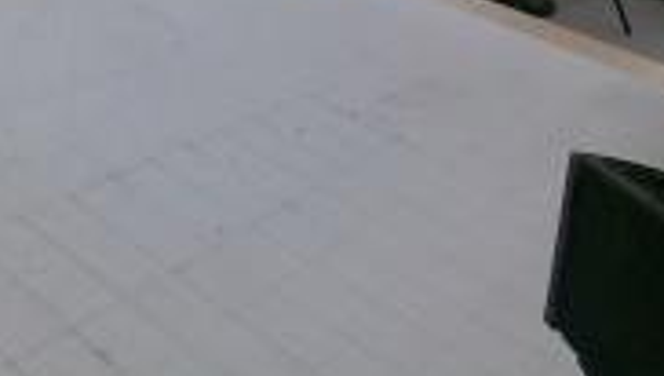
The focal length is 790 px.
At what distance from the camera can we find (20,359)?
18.9cm

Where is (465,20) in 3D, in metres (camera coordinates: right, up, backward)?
(0.078, 0.102, -0.501)

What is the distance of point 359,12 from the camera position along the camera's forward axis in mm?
468

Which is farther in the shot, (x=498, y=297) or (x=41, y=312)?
(x=498, y=297)

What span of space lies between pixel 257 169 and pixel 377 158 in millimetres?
54

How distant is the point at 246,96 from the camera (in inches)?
13.46

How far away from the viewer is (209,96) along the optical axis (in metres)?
0.334

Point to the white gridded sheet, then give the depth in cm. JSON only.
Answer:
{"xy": [173, 195], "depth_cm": 26.7}

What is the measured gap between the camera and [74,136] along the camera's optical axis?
0.925ft

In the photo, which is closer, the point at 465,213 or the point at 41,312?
the point at 41,312

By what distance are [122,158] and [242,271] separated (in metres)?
0.070

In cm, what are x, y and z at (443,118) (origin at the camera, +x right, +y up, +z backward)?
(4.7, 3.1, -37.0)

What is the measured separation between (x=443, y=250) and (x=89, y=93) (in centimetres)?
15.0

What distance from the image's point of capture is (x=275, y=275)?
0.245 metres

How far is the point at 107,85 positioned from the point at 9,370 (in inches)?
6.40

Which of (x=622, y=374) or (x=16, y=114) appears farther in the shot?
(x=16, y=114)

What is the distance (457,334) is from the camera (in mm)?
245

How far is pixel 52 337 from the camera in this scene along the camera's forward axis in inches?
7.80
